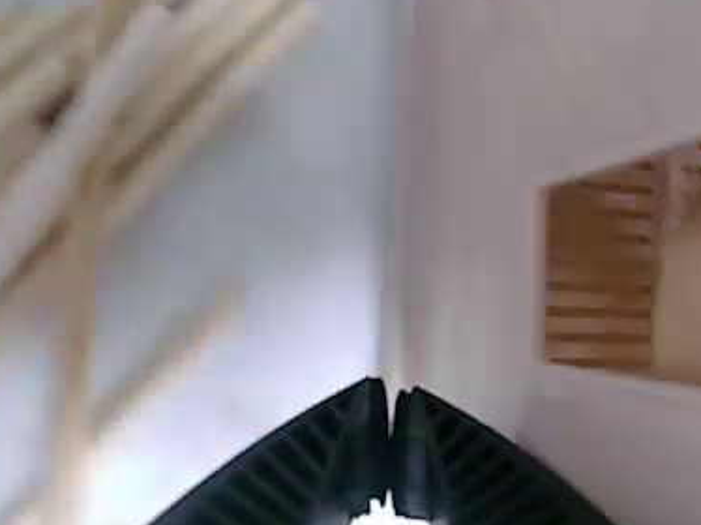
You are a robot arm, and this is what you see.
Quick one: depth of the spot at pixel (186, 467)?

Around 154 millimeters.

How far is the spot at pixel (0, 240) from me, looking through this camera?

Around 146 millimeters.

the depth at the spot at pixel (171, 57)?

Around 153 millimeters.

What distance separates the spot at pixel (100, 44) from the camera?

Around 151 millimeters.

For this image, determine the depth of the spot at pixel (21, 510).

Around 147 millimeters.

